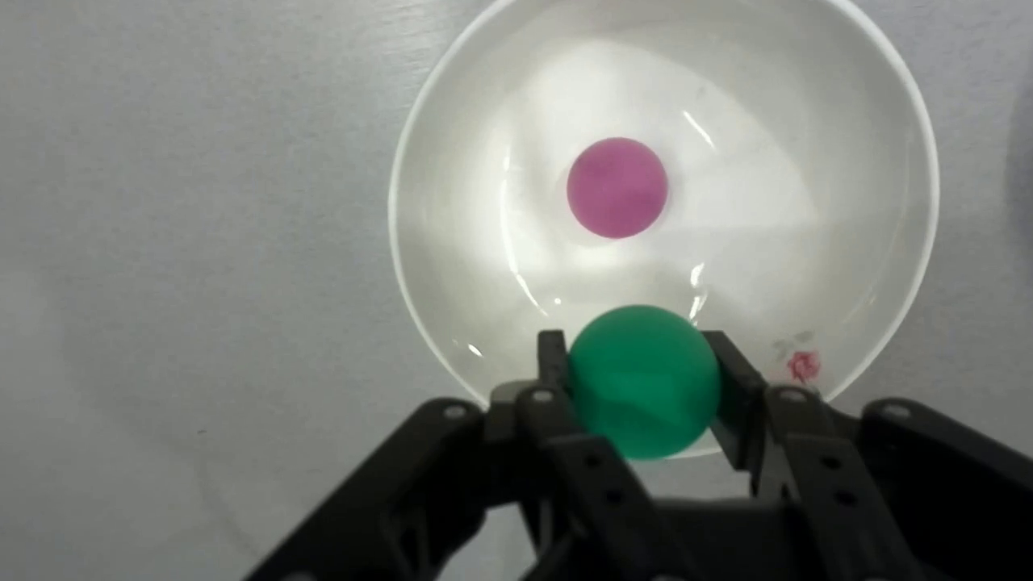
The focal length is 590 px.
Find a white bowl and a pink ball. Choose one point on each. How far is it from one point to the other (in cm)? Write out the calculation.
White bowl: at (750, 177), depth ≈ 24.0 cm
Pink ball: at (616, 186), depth ≈ 22.7 cm
Offset across the image ≈ 5.7 cm
Depth offset = 24.0 - 22.7 = 1.3 cm
Distance = sqrt(offset across the image^2 + depth offset^2) = sqrt(5.7^2 + 1.3^2) = 5.8 cm
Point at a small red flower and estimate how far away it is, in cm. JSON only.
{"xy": [802, 365], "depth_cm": 22.1}
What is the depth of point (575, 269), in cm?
26.3
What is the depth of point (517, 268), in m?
0.258
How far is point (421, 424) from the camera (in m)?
0.115
